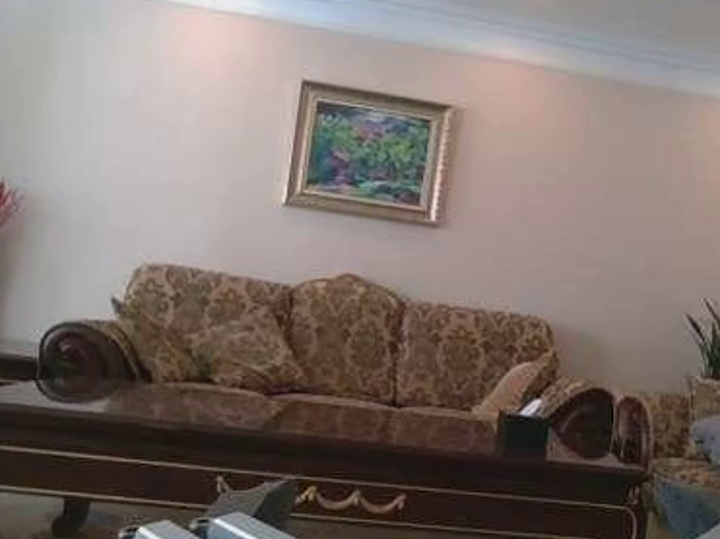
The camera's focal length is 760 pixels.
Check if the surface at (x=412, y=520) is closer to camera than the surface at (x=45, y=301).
yes
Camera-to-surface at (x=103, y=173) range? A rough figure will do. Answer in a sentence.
The z-distance from the camera to the surface at (x=103, y=173) is 13ft.
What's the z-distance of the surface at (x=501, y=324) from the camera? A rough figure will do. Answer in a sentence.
Along the camera's viewing axis, the surface at (x=501, y=324) is 12ft out.
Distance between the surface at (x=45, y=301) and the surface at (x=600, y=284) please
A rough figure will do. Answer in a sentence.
The actual distance between the surface at (x=45, y=301) and the surface at (x=600, y=284) is close to 9ft.
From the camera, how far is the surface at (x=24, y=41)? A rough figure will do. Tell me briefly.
The surface at (x=24, y=41) appears at a camera distance of 13ft.
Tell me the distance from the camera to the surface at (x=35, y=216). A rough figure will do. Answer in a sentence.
Looking through the camera, the surface at (x=35, y=216) is about 13ft away.
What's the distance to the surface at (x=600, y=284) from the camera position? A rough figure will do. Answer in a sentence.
From the viewpoint of this photo, the surface at (x=600, y=284) is 13ft away.
